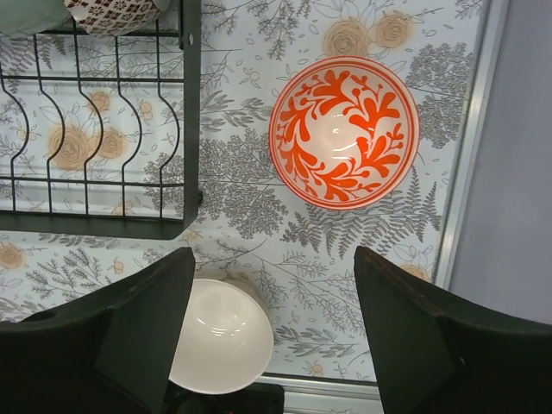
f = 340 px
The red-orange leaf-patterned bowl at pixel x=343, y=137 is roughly 113 mm across.
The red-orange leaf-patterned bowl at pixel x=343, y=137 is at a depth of 301 mm.
